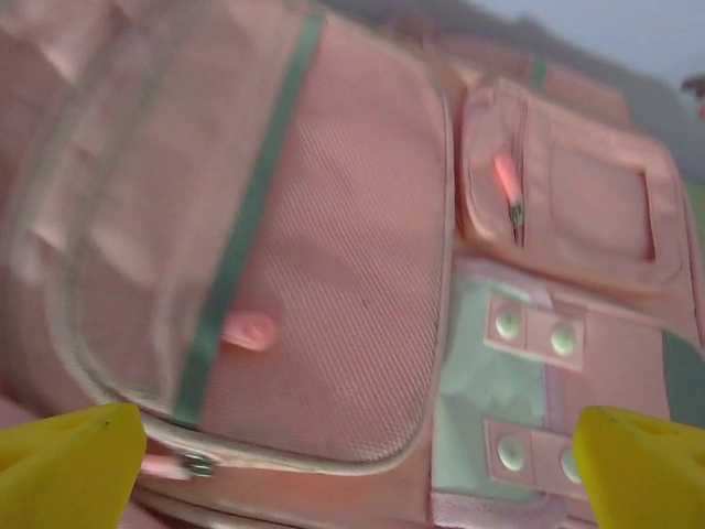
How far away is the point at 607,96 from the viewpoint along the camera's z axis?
31.8 cm

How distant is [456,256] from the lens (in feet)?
0.722

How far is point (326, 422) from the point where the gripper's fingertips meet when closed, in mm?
70

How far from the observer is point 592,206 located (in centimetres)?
26.6

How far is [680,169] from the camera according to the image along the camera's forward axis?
0.435 m

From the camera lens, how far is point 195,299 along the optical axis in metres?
0.162

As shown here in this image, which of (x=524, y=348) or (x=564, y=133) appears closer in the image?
(x=524, y=348)

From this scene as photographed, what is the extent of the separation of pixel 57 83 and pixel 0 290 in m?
0.094

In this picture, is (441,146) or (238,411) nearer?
(238,411)

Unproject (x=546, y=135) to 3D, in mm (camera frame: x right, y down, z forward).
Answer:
(127, -84, 281)

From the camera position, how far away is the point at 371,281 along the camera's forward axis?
0.626ft

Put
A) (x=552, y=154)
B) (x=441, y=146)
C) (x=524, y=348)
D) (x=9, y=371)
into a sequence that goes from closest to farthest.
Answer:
(x=9, y=371) → (x=524, y=348) → (x=441, y=146) → (x=552, y=154)

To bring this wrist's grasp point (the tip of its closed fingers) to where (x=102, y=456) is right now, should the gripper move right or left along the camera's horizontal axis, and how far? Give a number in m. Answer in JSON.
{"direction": "left", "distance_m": 0.048}

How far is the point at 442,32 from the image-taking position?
0.354 m

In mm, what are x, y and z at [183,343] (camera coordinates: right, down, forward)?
(-60, 28, 154)

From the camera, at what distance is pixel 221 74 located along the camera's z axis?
200mm

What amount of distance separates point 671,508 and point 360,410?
0.109 meters

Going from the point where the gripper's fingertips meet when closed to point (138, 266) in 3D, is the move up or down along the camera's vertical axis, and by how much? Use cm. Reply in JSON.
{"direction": "up", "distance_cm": 2.9}

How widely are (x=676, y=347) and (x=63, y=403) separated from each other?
29.4 cm

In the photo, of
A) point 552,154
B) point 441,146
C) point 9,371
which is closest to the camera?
point 9,371

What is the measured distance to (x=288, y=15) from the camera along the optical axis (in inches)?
8.88

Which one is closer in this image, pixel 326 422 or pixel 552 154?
pixel 326 422

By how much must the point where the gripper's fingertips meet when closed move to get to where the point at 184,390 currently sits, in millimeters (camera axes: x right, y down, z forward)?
(-58, 13, 52)

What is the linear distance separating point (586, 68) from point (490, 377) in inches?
11.97

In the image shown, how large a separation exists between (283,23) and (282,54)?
0.020 m

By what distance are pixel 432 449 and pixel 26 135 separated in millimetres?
210

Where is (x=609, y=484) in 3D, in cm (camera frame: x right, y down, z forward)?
(4.9, 4.2, 8.2)
